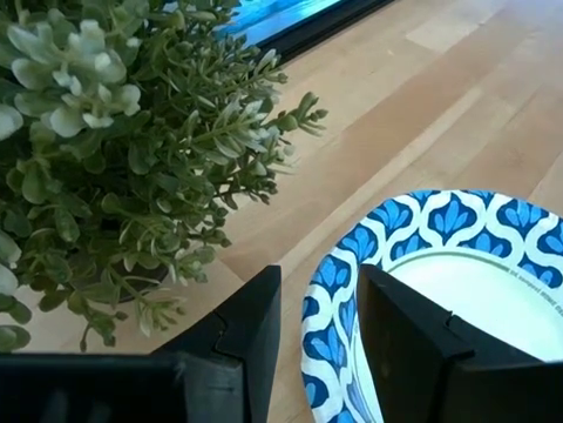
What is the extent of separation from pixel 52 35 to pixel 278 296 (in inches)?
2.85

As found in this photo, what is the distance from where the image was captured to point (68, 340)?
0.675 ft

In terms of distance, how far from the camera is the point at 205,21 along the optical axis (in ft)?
0.422

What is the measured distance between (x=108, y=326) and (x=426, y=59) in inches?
14.64

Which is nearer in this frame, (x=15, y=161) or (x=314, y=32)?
(x=15, y=161)

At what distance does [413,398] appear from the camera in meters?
0.070

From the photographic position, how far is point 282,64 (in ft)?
1.178

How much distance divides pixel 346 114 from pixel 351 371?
0.212 meters

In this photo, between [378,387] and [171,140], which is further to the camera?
[171,140]

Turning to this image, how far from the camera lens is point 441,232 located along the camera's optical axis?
0.225 m

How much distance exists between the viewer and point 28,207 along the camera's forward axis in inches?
3.69

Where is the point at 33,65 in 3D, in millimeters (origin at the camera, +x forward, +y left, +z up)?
(72, 47, 27)

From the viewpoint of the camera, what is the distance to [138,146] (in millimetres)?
107

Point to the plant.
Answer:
(59, 140)

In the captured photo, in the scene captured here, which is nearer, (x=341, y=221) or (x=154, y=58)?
(x=154, y=58)

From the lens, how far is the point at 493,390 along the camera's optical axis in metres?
0.047

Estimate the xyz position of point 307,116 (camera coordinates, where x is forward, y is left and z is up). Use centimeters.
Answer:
(13.8, -1.0, 3.4)

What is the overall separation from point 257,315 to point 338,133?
0.253m
